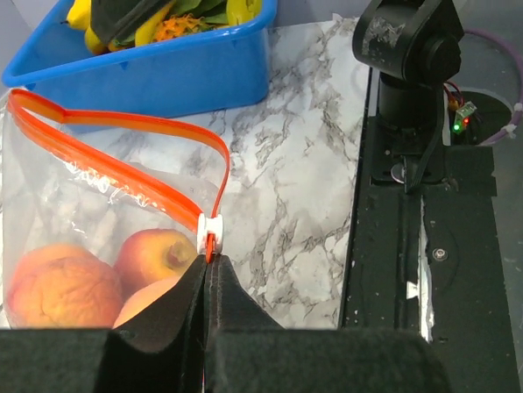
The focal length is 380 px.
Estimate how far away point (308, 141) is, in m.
0.467
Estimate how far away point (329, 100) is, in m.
0.504
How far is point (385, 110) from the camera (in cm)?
41.4
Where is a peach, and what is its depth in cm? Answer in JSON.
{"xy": [66, 294], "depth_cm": 21.5}
